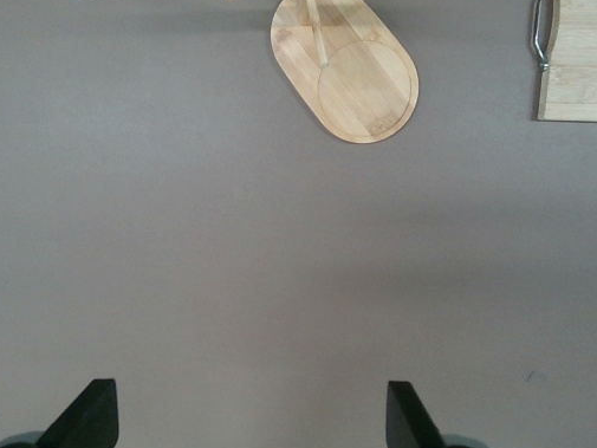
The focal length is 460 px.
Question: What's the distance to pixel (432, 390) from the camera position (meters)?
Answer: 0.669 m

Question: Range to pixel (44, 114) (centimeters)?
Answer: 60.0 cm

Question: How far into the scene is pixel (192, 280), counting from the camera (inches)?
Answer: 25.1 in

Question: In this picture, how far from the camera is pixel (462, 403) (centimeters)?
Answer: 67.3 cm

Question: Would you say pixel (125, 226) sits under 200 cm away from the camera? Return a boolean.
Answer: true

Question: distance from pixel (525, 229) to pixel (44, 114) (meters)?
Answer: 0.670 m

